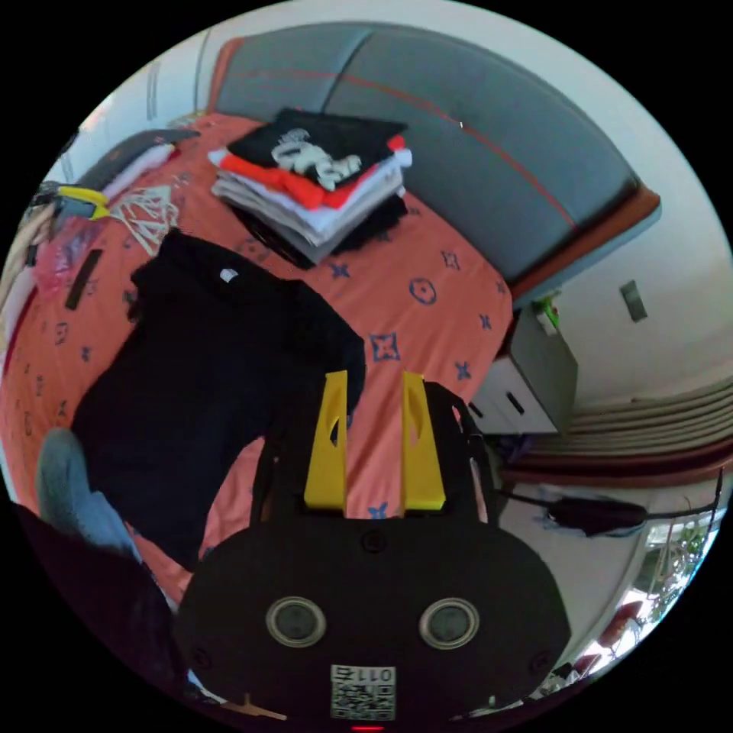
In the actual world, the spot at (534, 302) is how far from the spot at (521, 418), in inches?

20 inches

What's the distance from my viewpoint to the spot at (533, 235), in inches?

17 inches

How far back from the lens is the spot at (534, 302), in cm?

71 centimeters

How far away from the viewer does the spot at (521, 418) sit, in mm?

786 millimeters

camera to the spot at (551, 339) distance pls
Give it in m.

0.71 meters

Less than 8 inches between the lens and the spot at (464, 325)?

No

